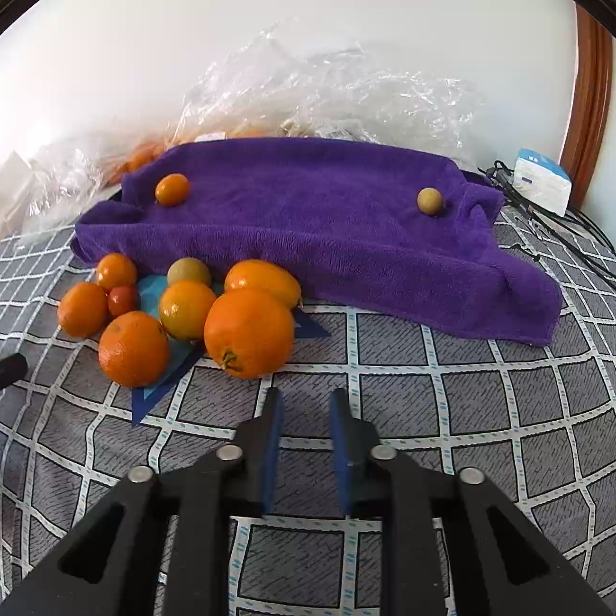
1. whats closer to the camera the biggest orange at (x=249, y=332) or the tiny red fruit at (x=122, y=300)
The biggest orange
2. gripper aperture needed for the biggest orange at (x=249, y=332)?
About 40 mm
